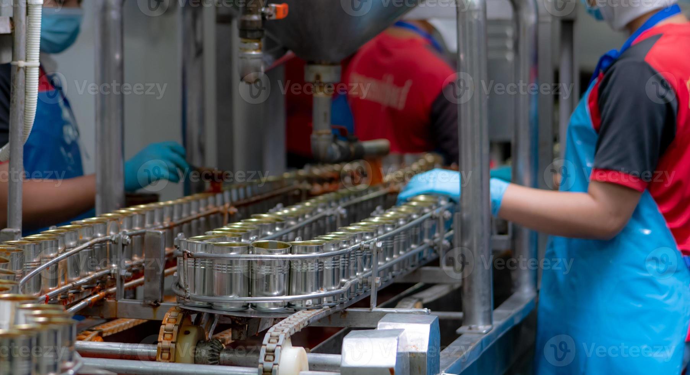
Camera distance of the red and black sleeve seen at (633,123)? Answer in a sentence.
The red and black sleeve seen at (633,123) lies at roughly 2.12m from the camera.

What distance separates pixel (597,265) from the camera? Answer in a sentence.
Looking through the camera, pixel (597,265) is about 2.32m away.

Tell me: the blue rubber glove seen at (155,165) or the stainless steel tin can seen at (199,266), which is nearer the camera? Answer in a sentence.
Of the two, the blue rubber glove seen at (155,165) and the stainless steel tin can seen at (199,266), the one nearest the camera is the stainless steel tin can.

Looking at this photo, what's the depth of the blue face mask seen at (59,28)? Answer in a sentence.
The blue face mask seen at (59,28) sits 2.80m from the camera.

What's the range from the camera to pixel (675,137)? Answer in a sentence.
From the viewpoint of this photo, pixel (675,137) is 2.19m away.

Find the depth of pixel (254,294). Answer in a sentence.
The z-distance from the camera to pixel (254,294) is 1.82m.

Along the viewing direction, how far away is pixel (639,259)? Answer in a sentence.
Pixel (639,259) sits 2.26m from the camera.

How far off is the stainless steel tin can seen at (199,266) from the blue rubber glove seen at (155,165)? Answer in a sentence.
The straight-line distance between the blue rubber glove seen at (155,165) and the stainless steel tin can seen at (199,266) is 0.90m.

